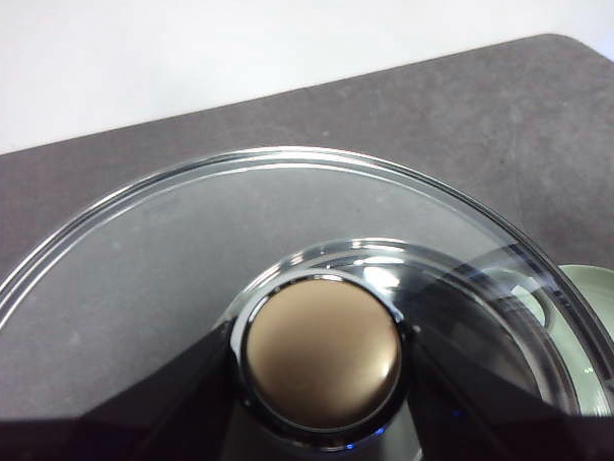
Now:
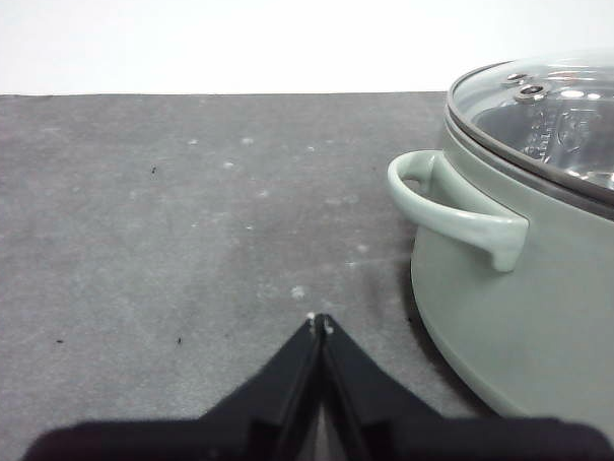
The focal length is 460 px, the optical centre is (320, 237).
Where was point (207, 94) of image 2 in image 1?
out of view
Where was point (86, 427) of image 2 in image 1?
on the gripper
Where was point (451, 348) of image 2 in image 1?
out of view
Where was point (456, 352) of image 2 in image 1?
out of view
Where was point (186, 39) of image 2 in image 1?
out of view
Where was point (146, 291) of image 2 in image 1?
out of view
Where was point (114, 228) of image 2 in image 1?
out of view
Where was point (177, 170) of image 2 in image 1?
out of view
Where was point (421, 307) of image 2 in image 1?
out of view
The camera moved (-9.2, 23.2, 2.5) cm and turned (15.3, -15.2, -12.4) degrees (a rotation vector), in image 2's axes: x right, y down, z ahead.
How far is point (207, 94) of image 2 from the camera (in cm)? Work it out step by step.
Match in image 1: out of view, so can't triangulate
Depth ≈ 72.5 cm
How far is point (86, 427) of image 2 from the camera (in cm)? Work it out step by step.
Match in image 1: it moves with the camera, so can't triangulate
Depth ≈ 5.7 cm
